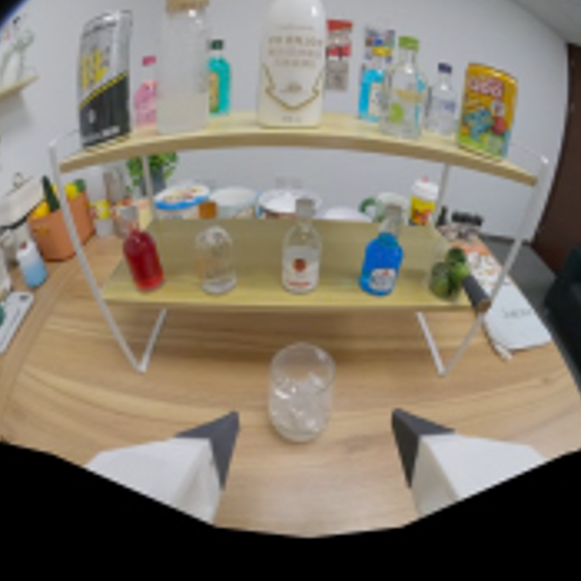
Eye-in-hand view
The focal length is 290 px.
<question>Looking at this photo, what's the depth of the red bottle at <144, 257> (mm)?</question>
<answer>276 millimetres.</answer>
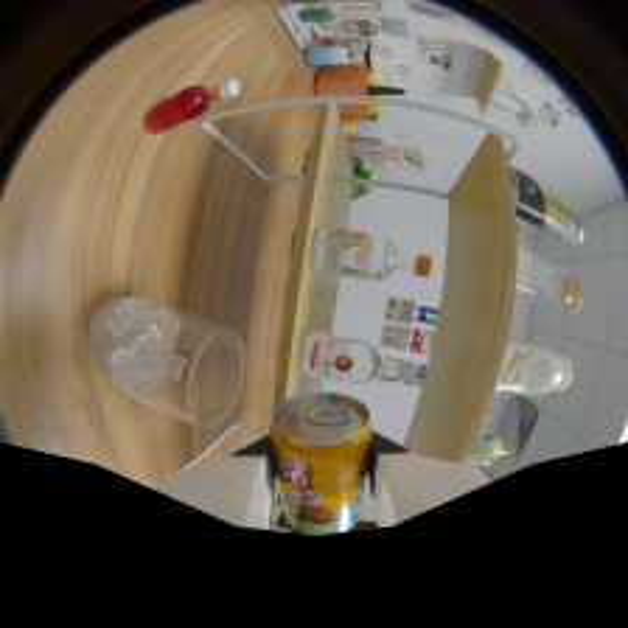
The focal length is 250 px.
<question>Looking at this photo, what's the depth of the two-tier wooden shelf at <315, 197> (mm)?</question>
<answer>174 millimetres.</answer>
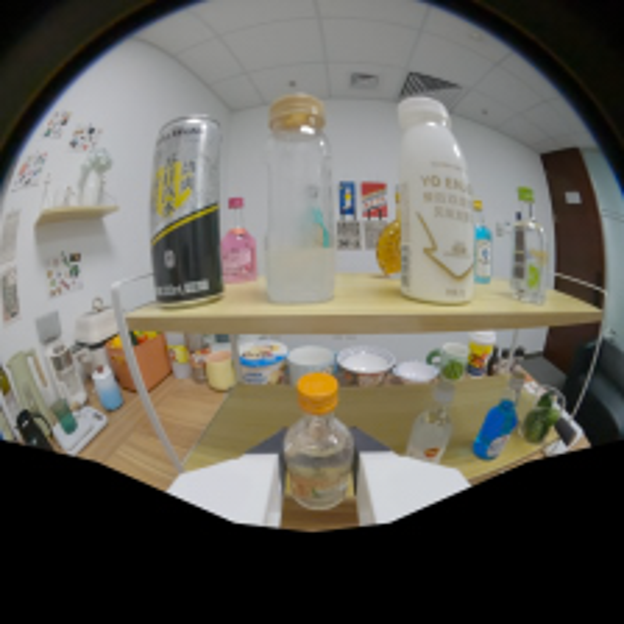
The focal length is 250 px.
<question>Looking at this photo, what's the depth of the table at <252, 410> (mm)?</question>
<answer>302 millimetres.</answer>
